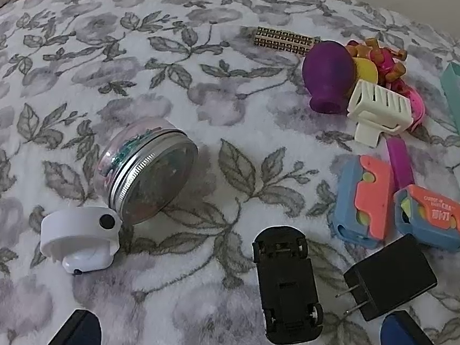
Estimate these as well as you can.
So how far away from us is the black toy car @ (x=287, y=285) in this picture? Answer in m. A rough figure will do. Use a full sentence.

From where the picture was taken, the black toy car @ (x=287, y=285) is about 0.19 m away.

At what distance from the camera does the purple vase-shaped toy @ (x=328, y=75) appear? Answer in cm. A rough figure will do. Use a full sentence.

Seen from the camera, the purple vase-shaped toy @ (x=328, y=75) lies at a depth of 26 cm.

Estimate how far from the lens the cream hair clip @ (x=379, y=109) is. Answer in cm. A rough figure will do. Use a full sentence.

Looking through the camera, the cream hair clip @ (x=379, y=109) is about 24 cm away.

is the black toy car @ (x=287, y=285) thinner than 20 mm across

No.

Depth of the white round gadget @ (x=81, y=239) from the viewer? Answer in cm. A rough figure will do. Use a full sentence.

The estimated depth of the white round gadget @ (x=81, y=239) from the camera is 18 cm.

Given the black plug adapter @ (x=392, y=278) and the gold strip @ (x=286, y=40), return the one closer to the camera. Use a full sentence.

Of the black plug adapter @ (x=392, y=278) and the gold strip @ (x=286, y=40), the shallower in depth is the black plug adapter.

